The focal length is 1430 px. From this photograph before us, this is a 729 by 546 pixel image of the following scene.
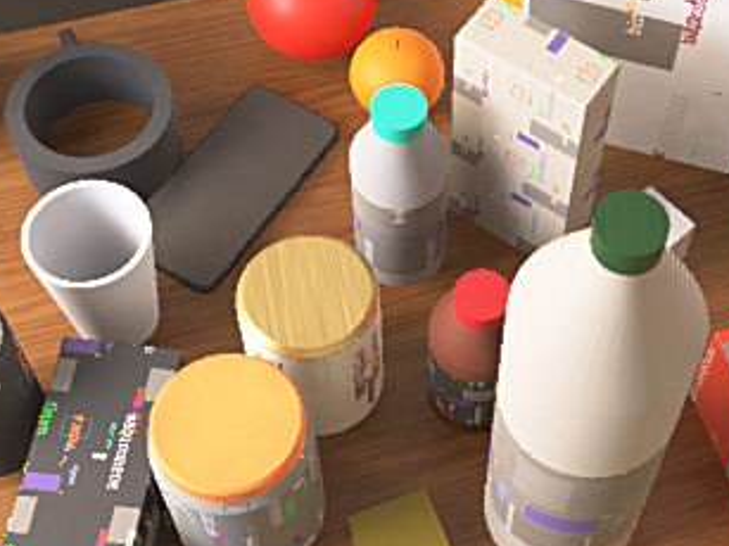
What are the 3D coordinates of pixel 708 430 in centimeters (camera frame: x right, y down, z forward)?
(20.2, 9.4, 82.7)

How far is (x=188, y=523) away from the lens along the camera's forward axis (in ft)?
2.412

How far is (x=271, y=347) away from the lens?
748 mm

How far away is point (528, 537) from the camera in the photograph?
0.751 m

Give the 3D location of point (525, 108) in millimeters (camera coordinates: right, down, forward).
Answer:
(87, -89, 768)

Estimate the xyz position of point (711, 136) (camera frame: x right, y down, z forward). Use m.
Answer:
(0.220, -0.087, 0.890)

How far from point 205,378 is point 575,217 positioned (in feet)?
0.840

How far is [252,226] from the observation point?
0.900 metres

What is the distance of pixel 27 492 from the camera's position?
0.754 meters

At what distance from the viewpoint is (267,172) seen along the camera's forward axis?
3.014 ft

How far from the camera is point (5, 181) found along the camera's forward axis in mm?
930

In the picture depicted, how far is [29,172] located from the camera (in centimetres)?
90.4

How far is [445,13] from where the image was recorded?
989mm
